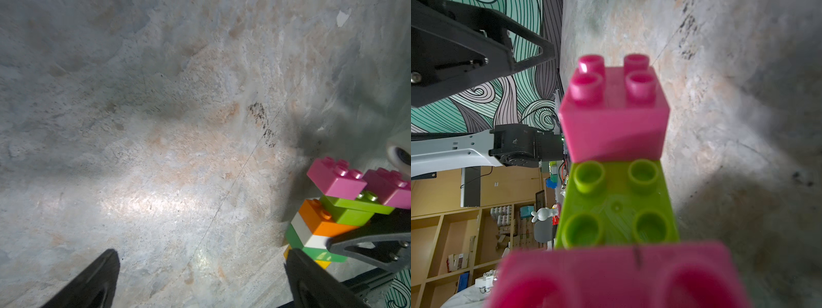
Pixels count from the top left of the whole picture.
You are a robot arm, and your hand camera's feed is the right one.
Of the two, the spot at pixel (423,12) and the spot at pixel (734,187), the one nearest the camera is the spot at pixel (734,187).
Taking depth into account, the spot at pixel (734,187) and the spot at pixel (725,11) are 3.0 inches apart.
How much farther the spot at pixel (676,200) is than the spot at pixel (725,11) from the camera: 1.3 inches.
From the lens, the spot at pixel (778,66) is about 2.5 inches away.
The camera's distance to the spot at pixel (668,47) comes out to 4.4 inches.
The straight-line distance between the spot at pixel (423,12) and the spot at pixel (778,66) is 7.8 inches.
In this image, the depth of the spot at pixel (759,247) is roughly 2.8 inches.
